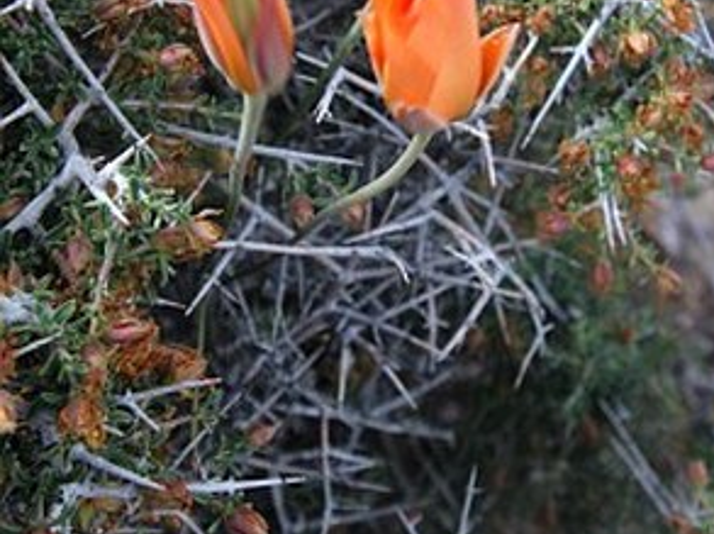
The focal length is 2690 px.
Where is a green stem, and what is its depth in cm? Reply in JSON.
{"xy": [378, 181], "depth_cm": 45.3}
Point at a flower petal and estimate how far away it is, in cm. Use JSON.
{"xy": [218, 30], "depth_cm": 41.3}
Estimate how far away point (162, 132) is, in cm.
49.2
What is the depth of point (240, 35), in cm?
41.2
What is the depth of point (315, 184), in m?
0.519
